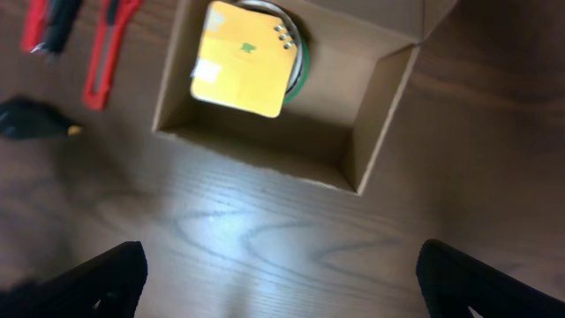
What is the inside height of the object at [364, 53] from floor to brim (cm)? About 10.0 centimeters
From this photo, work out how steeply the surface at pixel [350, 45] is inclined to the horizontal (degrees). About 87 degrees
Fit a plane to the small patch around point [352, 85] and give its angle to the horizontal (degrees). About 0 degrees
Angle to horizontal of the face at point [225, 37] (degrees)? About 7 degrees
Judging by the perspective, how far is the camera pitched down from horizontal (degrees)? About 78 degrees
